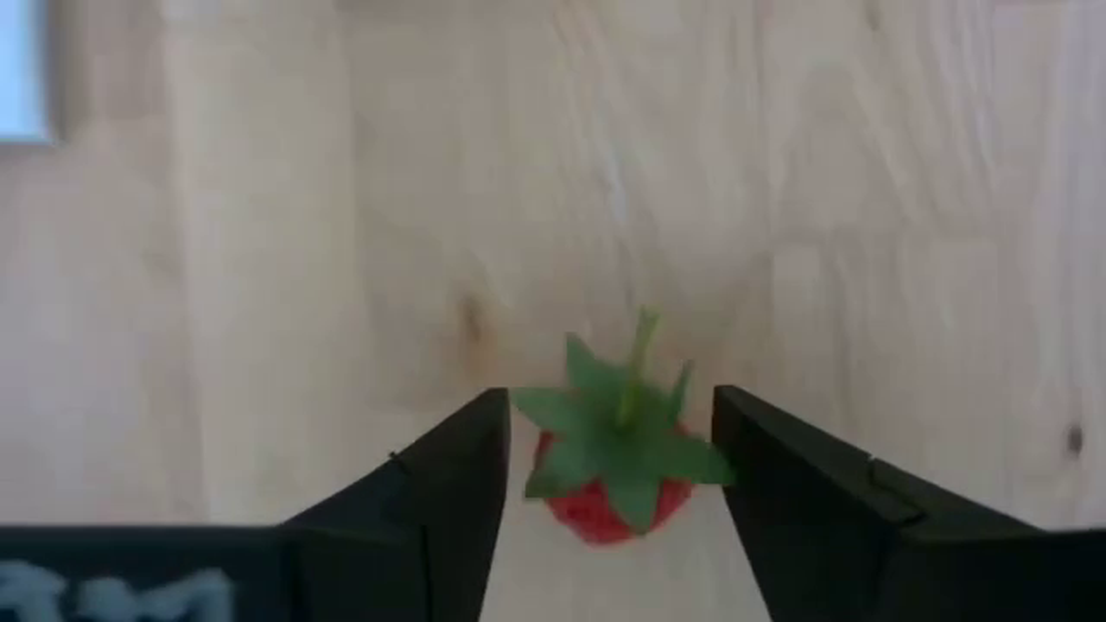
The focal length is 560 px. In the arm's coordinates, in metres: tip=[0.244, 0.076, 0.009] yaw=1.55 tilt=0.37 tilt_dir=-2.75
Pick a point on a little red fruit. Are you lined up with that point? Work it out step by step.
Little red fruit: at (609, 470)
Going straight down, the gripper lands at: (611, 406)
Gap right in the picture ~ 0.000 m
Gap up in the picture ~ -0.010 m
Picture right, in the arm's axes = (cos(yaw), sin(yaw)) = (cos(1.55), sin(1.55)) = (0.021, 1.000)
Picture up, in the arm's axes = (-sin(yaw), cos(yaw)) = (-1.000, 0.021)
Move = gap right * picture right + gap up * picture up = 0.000 * (0.021, 1.000) + (-0.010) * (-1.000, 0.021) = (0.010, 0.000) m
Goal = tip + move = (0.244, 0.076) + (0.010, 0.000) = (0.254, 0.076) m
Length of the move = sqrt(0.010**2 + 0.000**2) = 0.010 m
Lined up (within 0.02 m)? 0.010 < 0.02, so yes
